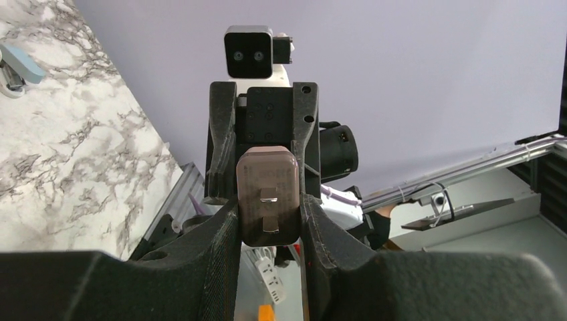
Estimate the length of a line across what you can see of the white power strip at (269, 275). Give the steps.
Physical size ≈ 16.4 cm
Edges: (261, 259), (282, 301)
Apparent size = √((282 − 261)² + (301 − 259)²) = 47 px
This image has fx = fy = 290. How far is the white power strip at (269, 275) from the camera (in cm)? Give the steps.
Depth = focal length × physical size ÷ apparent size = 290 × 16.4 ÷ 47 = 101.2 cm
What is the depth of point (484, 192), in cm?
304.6
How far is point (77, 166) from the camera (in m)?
0.451
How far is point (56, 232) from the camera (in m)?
0.384
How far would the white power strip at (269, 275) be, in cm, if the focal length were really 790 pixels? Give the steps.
Depth = focal length × physical size ÷ apparent size = 790 × 16.4 ÷ 47 = 275.7 cm
